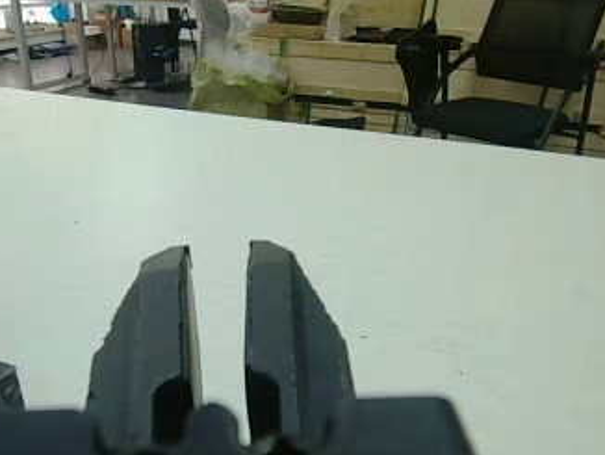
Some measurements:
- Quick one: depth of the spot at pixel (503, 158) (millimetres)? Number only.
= 619
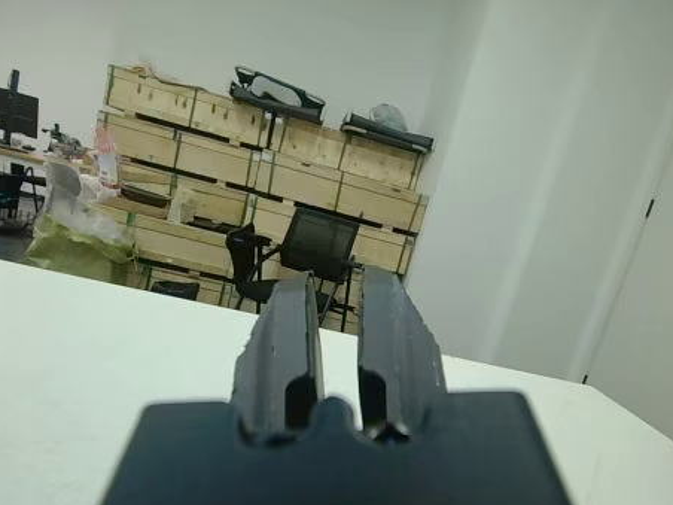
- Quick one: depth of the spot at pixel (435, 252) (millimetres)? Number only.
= 2642
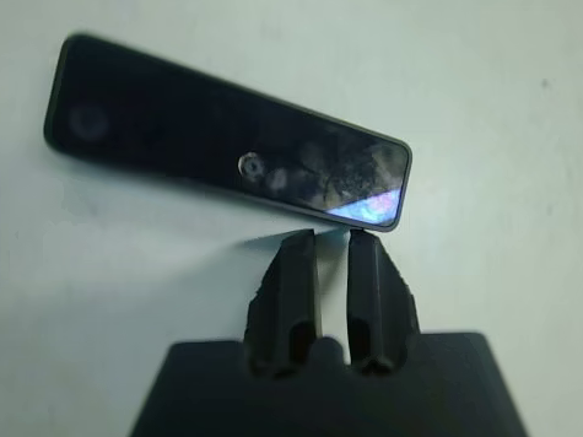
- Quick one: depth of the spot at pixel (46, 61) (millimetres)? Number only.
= 102
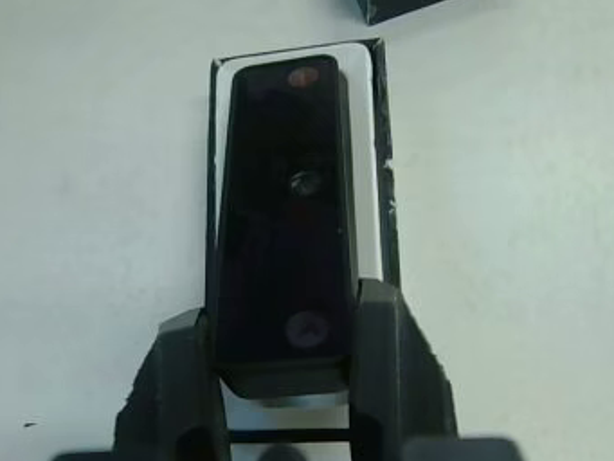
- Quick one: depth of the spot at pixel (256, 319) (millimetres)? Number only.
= 109
